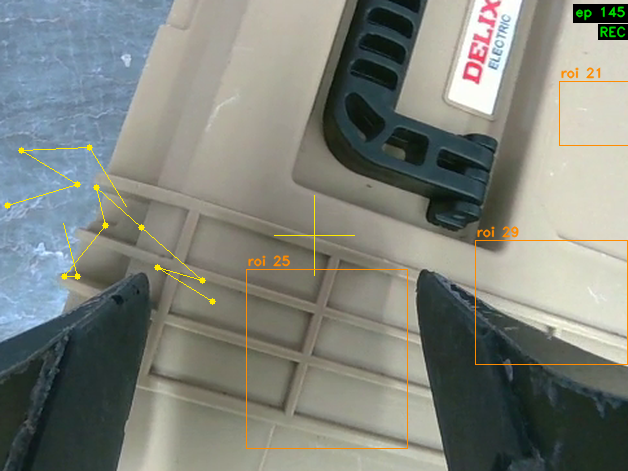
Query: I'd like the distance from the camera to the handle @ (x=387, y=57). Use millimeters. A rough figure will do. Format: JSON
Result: {"estimate_mm": 180}
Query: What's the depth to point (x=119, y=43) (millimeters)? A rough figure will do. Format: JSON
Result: {"estimate_mm": 360}
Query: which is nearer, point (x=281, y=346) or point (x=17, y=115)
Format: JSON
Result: {"estimate": "point (x=281, y=346)"}
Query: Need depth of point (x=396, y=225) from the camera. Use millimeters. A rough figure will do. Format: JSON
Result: {"estimate_mm": 171}
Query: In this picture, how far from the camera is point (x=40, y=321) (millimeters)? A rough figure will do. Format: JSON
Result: {"estimate_mm": 343}
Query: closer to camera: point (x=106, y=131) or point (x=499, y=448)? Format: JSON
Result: {"estimate": "point (x=499, y=448)"}
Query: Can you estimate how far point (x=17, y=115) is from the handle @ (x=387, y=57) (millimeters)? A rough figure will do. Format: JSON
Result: {"estimate_mm": 287}
